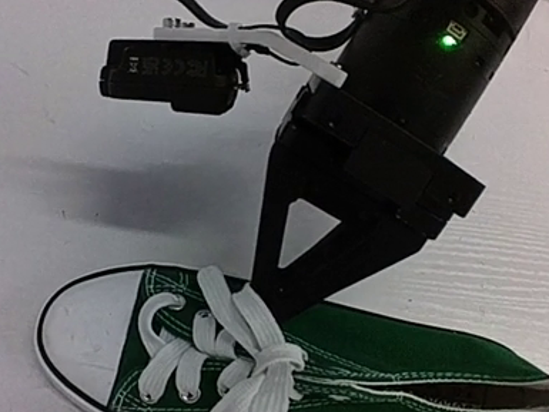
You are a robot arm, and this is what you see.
**Question:** What's the length of the vector from the point at (415, 361) to the eyelets @ (187, 391)? A rough figure will do.
**Answer:** 10 cm

**Question:** Is the eyelets @ (187, 391) more than 8 cm from where the picture was taken?
**Answer:** yes

**Question:** Tell me the distance between the camera and the point at (72, 311). A rough figure will do.
**Answer:** 22 cm

**Question:** Say which is nearer to the lens: the point at (17, 137) or the point at (418, 46).
**Answer:** the point at (418, 46)

**Question:** Say the depth of the point at (147, 53). A rough figure will do.
**Answer:** 18 cm

**Question:** Is it the case that the point at (444, 385) is closer to the camera than the point at (33, 63)?
**Answer:** yes

**Question:** How far is the point at (415, 361) from where the picture was taken? A rough figure will do.
**Answer:** 20 cm

